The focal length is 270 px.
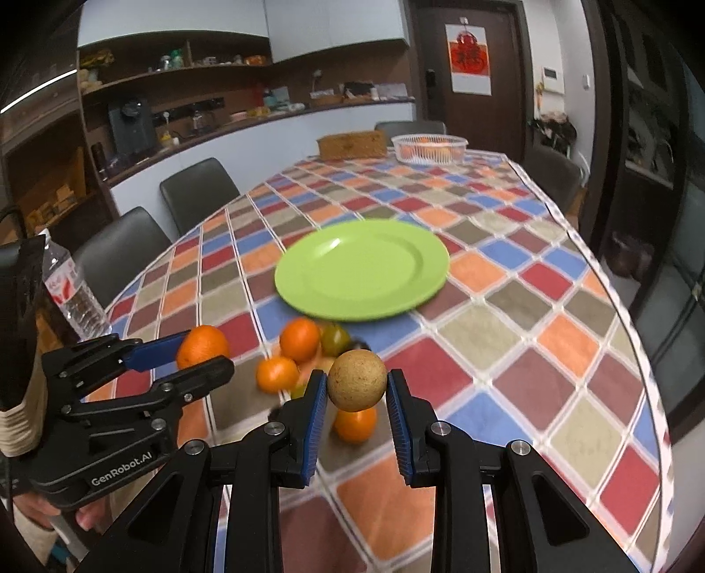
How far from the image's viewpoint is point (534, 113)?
4.539ft

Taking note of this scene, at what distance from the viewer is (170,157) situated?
0.872 meters

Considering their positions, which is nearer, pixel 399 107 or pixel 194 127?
pixel 194 127

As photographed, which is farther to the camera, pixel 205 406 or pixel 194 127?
pixel 194 127

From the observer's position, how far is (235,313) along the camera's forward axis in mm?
316

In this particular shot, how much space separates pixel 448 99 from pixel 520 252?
85.66 inches

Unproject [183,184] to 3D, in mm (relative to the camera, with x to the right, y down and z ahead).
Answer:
(-753, -520, 924)

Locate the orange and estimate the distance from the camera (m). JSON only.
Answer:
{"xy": [203, 346], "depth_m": 0.142}

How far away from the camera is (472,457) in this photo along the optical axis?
6.5 centimetres

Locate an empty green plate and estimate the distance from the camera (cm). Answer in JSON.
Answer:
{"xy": [361, 269], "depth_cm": 34.3}

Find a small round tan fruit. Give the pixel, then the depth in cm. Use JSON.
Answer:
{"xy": [357, 381], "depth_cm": 11.2}

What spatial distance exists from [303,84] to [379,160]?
1697 millimetres

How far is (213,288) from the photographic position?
0.369m

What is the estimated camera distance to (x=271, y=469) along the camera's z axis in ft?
0.216

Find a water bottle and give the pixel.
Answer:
(73,291)

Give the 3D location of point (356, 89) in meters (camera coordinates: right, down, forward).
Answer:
(-0.003, -1.667, 1.635)

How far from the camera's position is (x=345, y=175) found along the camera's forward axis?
73.5 centimetres

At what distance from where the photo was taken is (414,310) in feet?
0.926

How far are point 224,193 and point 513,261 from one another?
122.9cm

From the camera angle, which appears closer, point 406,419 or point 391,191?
point 406,419
